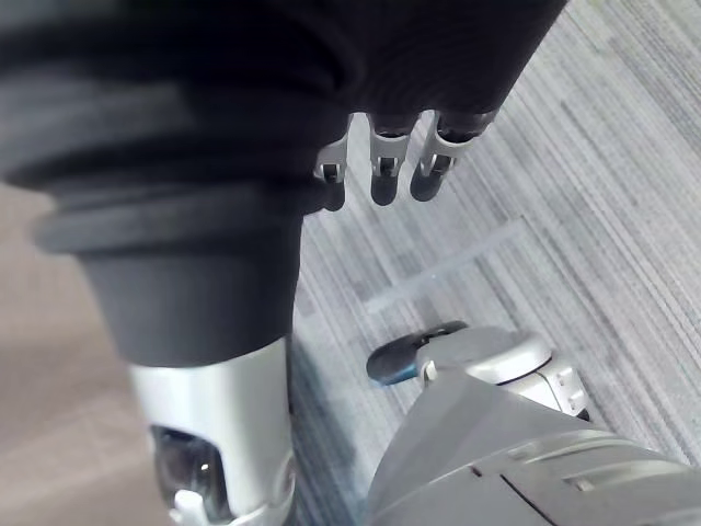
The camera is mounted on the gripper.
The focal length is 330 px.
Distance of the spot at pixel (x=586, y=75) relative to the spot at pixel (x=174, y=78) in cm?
roughly 73.5 centimetres
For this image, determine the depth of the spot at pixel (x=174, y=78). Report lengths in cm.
roughly 4.2 centimetres
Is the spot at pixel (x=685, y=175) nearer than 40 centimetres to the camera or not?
no
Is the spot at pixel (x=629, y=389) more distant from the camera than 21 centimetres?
yes
